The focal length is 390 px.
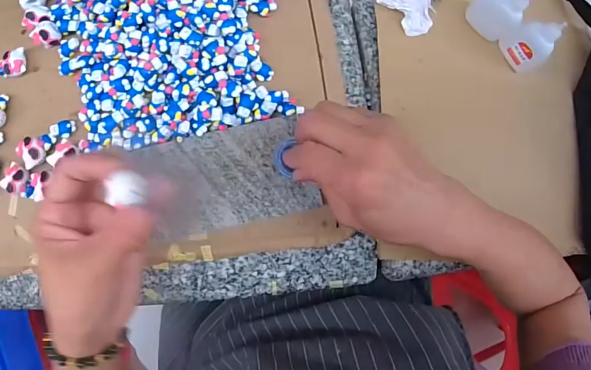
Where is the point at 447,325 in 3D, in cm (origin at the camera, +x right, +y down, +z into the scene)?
(12.3, 10.1, 27.1)

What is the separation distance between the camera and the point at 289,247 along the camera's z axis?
0.33m

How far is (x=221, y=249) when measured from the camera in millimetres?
318

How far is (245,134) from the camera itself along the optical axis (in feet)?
0.98

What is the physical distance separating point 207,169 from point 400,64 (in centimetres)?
20.2

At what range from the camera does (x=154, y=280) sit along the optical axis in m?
0.32

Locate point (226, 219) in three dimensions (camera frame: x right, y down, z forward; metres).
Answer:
(-0.052, 0.027, 0.294)

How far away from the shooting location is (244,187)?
298 mm

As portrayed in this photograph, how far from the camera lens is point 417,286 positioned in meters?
0.47

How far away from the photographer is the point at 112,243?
0.19 meters

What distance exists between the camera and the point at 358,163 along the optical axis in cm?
22.9

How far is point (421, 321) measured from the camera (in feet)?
0.88

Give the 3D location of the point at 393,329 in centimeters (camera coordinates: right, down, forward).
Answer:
(7.8, 10.3, 27.2)
